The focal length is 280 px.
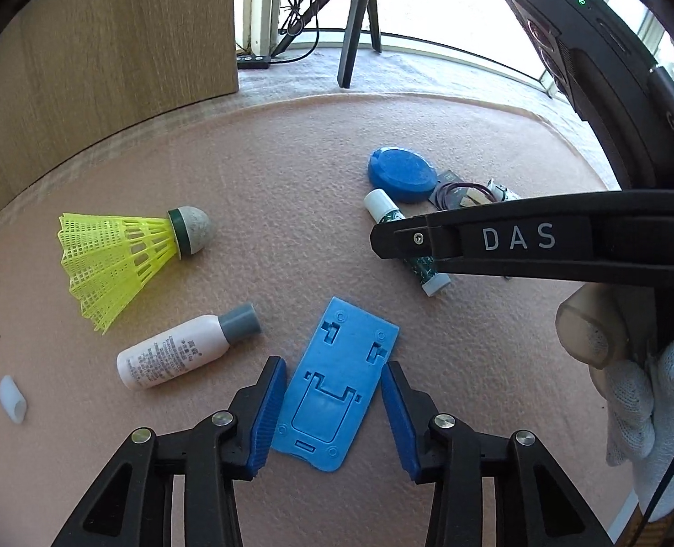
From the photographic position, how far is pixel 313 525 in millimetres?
90

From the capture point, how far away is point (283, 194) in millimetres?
172

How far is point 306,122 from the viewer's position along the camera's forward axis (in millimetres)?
214

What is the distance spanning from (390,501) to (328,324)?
0.094 meters

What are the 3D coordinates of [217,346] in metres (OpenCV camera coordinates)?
(-0.051, 0.031, 0.110)

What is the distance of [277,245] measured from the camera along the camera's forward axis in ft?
0.505

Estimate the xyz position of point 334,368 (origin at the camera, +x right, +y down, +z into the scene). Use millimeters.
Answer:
(-1, 43, 123)

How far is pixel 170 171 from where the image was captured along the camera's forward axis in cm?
17.0

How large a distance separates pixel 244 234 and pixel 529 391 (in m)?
0.199

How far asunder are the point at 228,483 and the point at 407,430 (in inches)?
2.17

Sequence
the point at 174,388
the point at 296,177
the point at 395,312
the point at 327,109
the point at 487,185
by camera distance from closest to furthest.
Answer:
1. the point at 174,388
2. the point at 395,312
3. the point at 296,177
4. the point at 487,185
5. the point at 327,109

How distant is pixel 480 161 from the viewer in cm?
23.2

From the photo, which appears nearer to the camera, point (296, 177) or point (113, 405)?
point (113, 405)

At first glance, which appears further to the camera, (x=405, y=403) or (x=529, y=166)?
(x=529, y=166)

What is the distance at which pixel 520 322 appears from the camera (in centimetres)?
15.7

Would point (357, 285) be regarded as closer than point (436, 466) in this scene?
No

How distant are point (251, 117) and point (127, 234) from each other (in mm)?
160

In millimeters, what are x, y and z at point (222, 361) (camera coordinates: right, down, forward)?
(-54, 41, 121)

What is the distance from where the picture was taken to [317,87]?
0.838ft

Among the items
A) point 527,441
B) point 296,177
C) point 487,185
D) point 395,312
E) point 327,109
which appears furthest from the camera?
point 327,109

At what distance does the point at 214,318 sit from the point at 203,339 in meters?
0.011

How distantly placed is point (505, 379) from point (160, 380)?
18.3 cm

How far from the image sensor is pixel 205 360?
10.9cm
